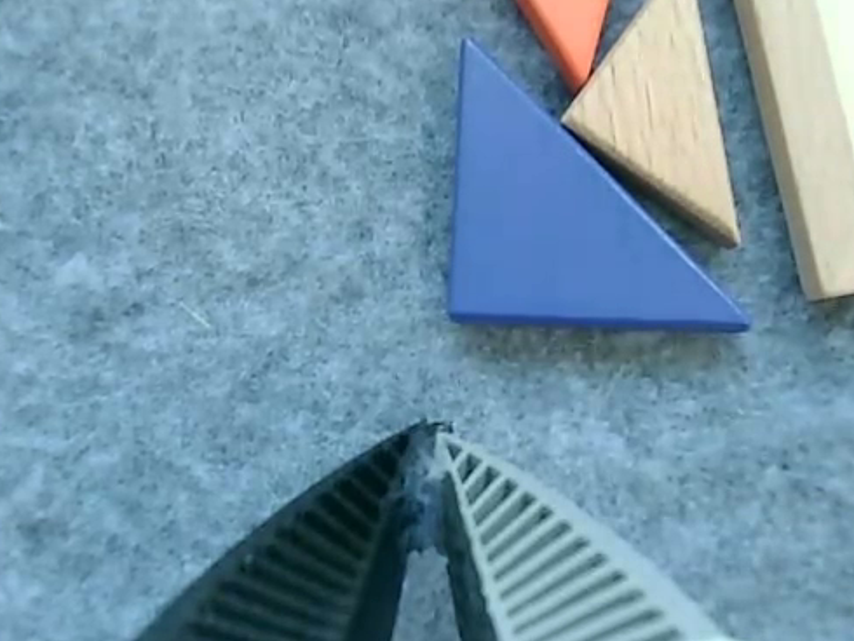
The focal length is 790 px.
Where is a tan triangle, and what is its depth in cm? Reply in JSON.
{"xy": [647, 114], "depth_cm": 12.0}
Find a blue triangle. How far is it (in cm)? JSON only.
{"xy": [555, 249], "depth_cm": 12.0}
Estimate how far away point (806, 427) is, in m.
0.12
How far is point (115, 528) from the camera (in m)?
0.14
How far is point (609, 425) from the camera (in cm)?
12.8
